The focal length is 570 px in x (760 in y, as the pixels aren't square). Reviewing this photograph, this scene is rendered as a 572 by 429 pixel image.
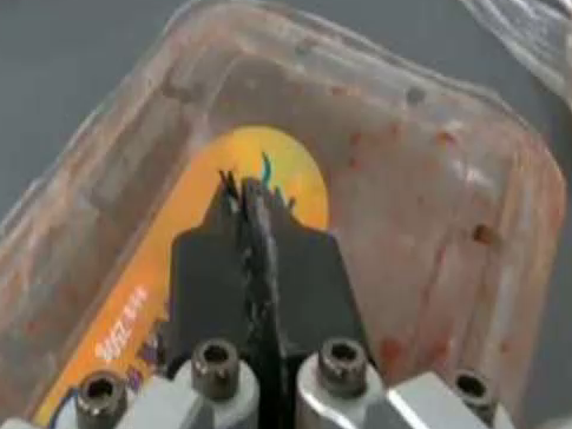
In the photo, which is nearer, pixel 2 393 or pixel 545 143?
pixel 2 393

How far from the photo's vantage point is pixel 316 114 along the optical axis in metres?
0.187

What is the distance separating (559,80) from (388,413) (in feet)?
0.494

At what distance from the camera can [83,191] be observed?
0.553 ft

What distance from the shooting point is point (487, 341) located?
5.93 inches

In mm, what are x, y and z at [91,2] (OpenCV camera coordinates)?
(-78, -64, 220)

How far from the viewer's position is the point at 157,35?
0.687ft

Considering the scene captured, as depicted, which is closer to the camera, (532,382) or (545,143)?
(532,382)

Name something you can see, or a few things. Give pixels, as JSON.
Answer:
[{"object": "clear plastic food tray", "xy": [439, 183]}]

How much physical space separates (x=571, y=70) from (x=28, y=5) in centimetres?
19.2

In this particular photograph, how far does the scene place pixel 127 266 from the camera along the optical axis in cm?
15.7

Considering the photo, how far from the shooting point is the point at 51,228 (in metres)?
0.162

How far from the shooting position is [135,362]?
0.139 meters

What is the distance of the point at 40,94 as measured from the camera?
191 mm

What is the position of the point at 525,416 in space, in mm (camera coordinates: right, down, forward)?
(54, 35, 142)

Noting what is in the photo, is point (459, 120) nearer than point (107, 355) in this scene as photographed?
No

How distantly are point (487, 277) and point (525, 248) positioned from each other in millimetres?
13
